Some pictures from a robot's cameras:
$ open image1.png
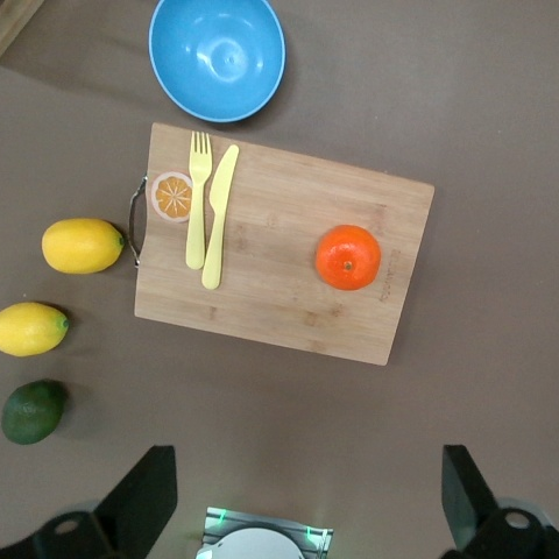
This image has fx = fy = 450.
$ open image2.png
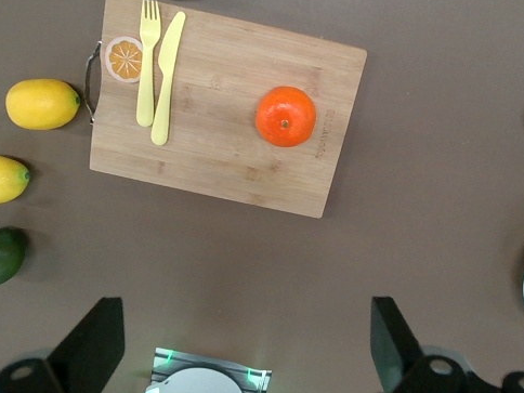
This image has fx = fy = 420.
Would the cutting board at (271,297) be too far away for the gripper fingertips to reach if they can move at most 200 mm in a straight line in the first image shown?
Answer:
yes
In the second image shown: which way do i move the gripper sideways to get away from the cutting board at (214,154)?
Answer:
right
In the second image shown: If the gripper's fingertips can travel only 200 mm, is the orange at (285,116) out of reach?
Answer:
yes
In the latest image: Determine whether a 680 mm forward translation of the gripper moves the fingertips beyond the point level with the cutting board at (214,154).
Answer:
yes
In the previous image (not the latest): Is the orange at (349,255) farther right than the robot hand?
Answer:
yes
